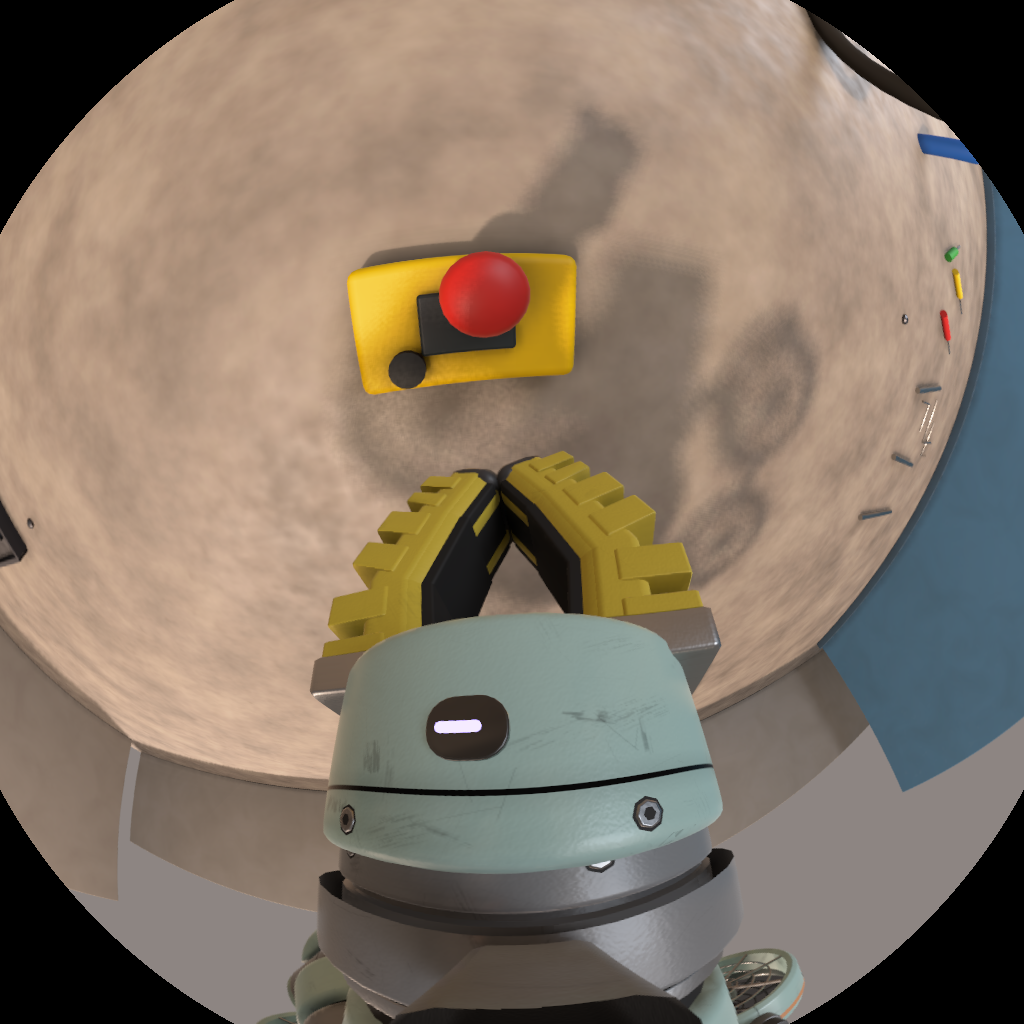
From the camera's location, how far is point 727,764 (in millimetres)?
1772

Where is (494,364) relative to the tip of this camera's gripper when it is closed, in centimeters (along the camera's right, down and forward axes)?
(-1.5, -14.6, 20.5)

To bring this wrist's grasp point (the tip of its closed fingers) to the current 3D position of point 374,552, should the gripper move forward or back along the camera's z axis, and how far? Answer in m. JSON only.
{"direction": "back", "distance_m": 0.030}

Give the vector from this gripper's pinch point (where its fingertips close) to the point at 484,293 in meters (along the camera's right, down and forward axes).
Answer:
(-0.017, -0.157, 0.098)

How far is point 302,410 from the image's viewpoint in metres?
0.345

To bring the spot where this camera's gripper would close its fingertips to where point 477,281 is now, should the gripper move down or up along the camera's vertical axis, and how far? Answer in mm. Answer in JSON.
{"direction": "up", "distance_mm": 164}

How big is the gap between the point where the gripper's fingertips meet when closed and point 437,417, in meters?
0.306

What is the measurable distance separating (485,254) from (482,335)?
0.065 metres

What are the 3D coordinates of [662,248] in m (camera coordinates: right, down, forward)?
(0.176, -0.308, 0.303)

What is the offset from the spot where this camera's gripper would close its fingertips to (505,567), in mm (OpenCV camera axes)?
(-8, 88, 445)

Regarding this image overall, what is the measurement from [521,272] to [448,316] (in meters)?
0.065

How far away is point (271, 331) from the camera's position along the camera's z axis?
0.922ft

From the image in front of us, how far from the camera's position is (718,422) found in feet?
1.542

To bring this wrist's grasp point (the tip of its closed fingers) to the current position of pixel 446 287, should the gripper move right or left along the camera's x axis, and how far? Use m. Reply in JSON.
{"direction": "left", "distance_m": 0.045}

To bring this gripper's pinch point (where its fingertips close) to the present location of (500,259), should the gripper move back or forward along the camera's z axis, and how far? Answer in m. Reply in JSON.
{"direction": "forward", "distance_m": 0.090}

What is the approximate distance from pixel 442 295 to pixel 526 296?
63 millimetres

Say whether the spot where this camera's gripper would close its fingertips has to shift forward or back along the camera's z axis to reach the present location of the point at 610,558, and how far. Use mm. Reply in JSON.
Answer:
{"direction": "back", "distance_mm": 46}

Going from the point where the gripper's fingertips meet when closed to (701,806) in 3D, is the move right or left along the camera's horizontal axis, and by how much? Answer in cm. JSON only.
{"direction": "right", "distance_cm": 2.6}

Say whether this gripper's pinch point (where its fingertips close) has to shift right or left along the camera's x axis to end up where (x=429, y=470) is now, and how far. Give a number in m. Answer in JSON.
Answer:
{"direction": "left", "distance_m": 0.101}

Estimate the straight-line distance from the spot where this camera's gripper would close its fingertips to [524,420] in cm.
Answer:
31.8
